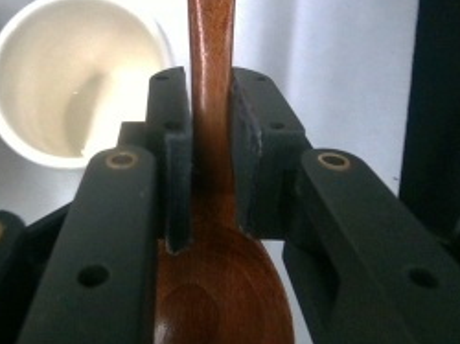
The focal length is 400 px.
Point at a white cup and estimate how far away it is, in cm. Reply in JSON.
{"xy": [80, 52], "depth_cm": 17.0}
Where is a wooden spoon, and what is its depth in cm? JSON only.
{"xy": [223, 309], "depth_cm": 9.7}
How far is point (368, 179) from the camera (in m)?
0.074
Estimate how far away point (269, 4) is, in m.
0.207
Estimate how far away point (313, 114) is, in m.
0.193
